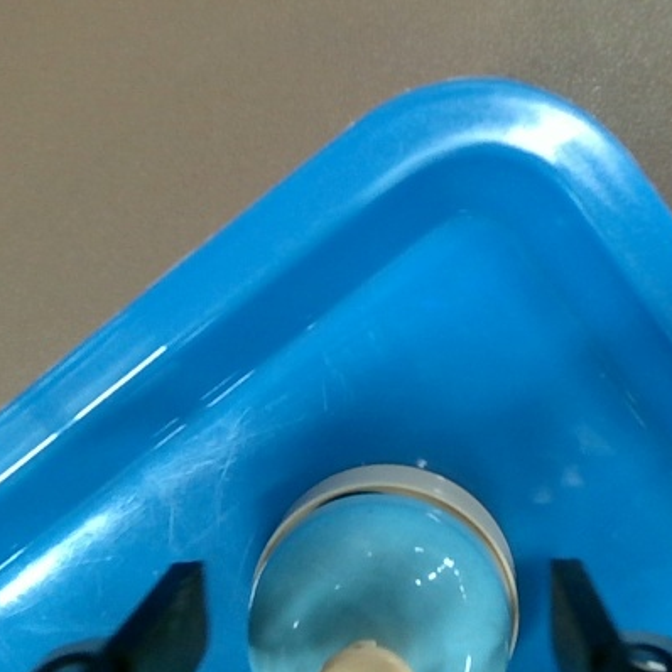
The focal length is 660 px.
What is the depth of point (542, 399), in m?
0.159
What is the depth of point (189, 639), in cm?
14.1
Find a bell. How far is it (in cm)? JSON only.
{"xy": [382, 591], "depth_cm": 13.4}
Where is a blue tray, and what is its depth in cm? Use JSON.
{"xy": [551, 154], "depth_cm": 12.5}
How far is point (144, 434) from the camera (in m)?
0.155
